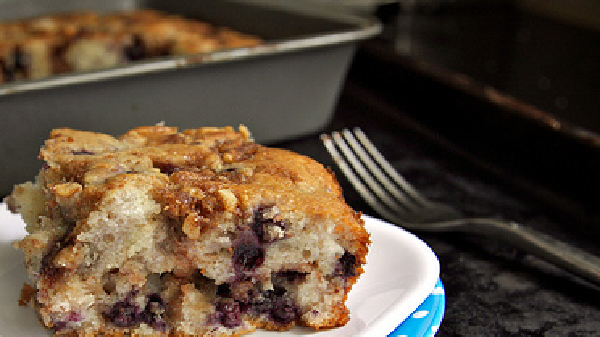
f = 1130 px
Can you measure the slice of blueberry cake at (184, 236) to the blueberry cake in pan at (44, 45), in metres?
0.226
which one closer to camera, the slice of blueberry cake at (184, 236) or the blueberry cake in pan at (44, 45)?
slice of blueberry cake
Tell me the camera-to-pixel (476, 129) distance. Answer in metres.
0.449
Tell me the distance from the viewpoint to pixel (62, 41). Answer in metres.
0.504
